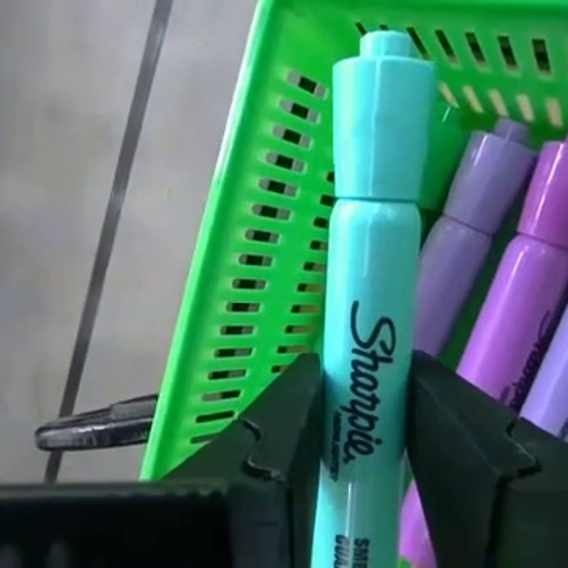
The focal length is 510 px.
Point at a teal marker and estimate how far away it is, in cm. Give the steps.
Position in the image: (366, 221)
Edges: (325, 298), (413, 302)
Size in the image = sqrt((413 - 325)^2 + (302 - 298)^2) = 88 px
Actual size ≈ 1.6 cm
Distance from the camera = focal length * actual size / size in the image = 510 * 1.6 / 88 = 9.3 cm
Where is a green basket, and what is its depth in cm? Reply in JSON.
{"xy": [275, 237], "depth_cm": 14.5}
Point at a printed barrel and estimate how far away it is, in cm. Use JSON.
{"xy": [358, 355], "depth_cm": 9.0}
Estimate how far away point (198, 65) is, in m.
1.40
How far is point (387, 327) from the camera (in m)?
0.09
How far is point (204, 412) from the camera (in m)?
0.14
